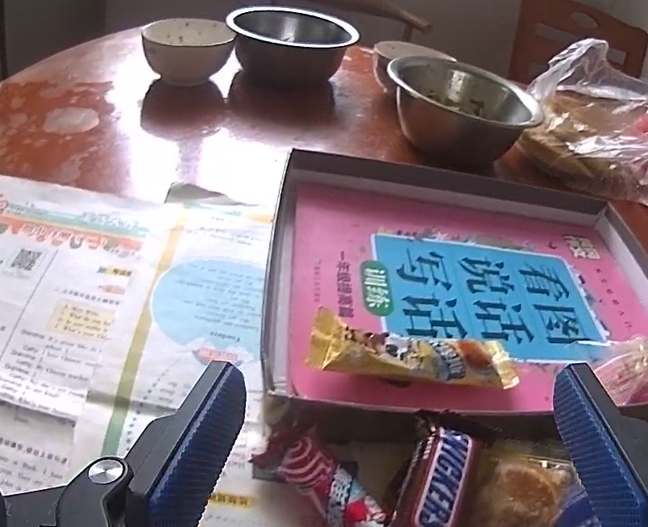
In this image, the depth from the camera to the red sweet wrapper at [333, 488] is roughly 20.5 cm.
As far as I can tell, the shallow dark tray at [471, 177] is 40.6 cm from the camera.
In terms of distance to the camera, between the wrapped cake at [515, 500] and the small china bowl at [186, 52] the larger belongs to the small china bowl.
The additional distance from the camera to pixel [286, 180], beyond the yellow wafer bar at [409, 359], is 11.8 cm.
